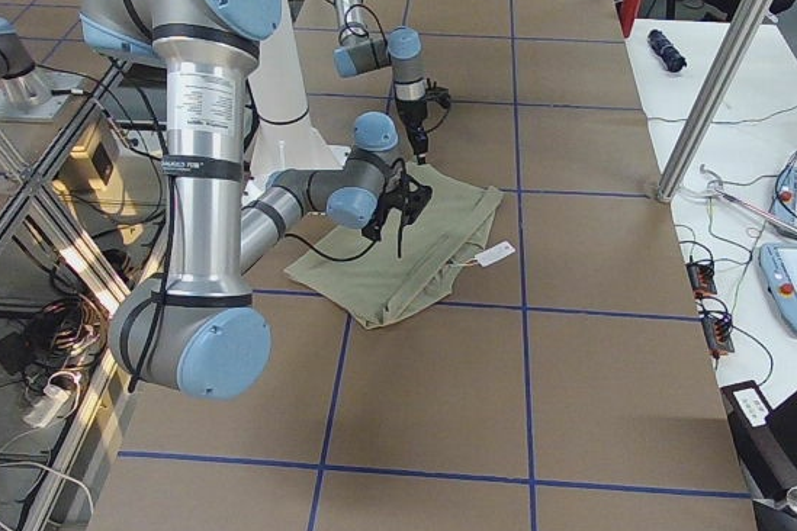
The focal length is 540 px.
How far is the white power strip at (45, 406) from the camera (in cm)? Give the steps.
Endpoints: (30, 424), (60, 388)
Actual span: about 15.8 cm
Apparent span = sqrt((60 - 30)^2 + (424 - 388)^2) = 47 px
Depth = focal length * actual span / apparent span = 540 * 15.8 / 47 = 181.5 cm
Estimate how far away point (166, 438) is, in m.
1.05
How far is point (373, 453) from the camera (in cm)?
103.3
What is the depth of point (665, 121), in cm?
181.6
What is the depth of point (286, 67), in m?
1.18
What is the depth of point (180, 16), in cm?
56.8
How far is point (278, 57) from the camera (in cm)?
114.6
